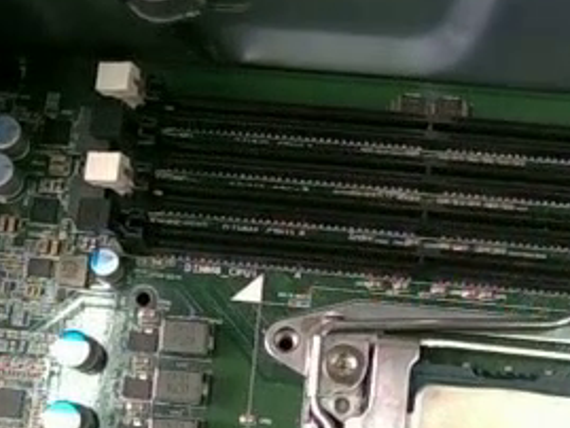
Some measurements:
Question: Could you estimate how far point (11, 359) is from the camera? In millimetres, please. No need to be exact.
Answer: 180 millimetres.

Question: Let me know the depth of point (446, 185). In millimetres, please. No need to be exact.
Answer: 189 millimetres.

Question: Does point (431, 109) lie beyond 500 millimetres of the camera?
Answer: No.

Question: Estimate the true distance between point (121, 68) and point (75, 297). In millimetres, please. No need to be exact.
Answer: 50 millimetres.

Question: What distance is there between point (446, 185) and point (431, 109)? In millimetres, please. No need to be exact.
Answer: 19 millimetres.

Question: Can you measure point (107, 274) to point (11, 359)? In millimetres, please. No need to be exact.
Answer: 29 millimetres.

